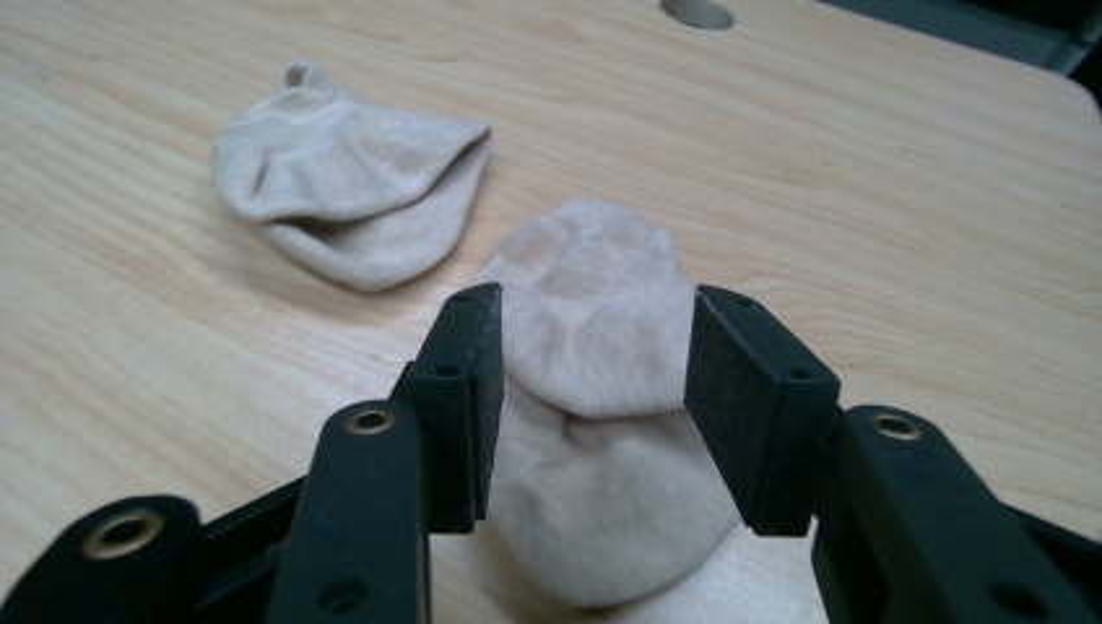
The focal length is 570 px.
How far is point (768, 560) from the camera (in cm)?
14.2
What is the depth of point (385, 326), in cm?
17.0
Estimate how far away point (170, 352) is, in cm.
15.5
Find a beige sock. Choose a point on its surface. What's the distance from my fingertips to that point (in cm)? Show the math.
Where the fingertips would meet: at (594, 355), depth ~ 11.2 cm
Beige sock: at (349, 175), depth ~ 18.2 cm
Ahead = object depth - fingertip depth = 18.2 - 11.2 = 7.0 cm
Right of the fingertips ~ -7.3 cm
Down from the fingertips ~ -5.3 cm
Total distance = sqrt(ahead**2 + right**2 + down**2) = sqrt(7.0**2 + (-7.3)**2 + (-5.3)**2) = 11.4 cm
